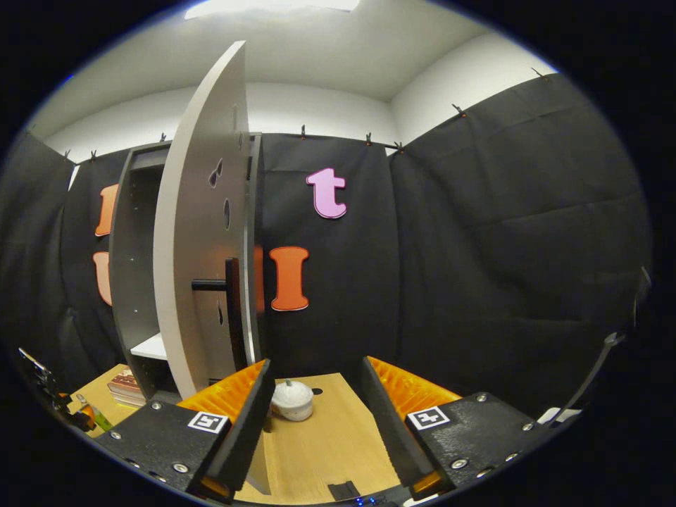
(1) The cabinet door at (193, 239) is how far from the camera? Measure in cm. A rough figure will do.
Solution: Approximately 15 centimetres.
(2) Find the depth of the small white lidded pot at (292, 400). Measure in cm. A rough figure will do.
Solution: Approximately 56 centimetres.
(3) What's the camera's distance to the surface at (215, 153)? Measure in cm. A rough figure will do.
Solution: Approximately 19 centimetres.
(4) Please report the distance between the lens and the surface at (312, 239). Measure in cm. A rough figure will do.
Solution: Approximately 95 centimetres.
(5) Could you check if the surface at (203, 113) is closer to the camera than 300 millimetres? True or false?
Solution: True.
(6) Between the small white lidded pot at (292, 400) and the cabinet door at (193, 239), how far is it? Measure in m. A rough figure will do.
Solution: Approximately 0.67 metres.
